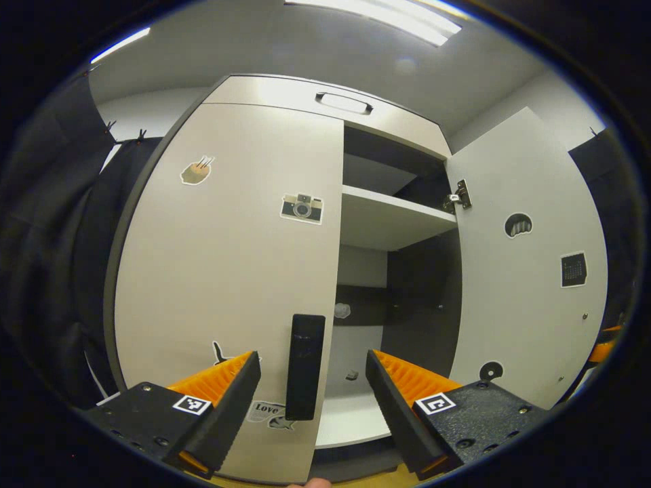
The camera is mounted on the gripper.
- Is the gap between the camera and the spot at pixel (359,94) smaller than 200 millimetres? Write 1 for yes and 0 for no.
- 0
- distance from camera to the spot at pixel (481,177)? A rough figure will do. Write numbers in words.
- two hundred eighty-four millimetres
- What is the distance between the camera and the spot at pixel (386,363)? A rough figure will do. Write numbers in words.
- one hundred seventeen millimetres
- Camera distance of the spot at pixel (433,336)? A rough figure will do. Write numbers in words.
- three hundred seventy millimetres
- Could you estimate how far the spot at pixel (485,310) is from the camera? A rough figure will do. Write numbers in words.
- two hundred fifty-four millimetres
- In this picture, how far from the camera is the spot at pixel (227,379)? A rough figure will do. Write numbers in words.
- ninety-five millimetres
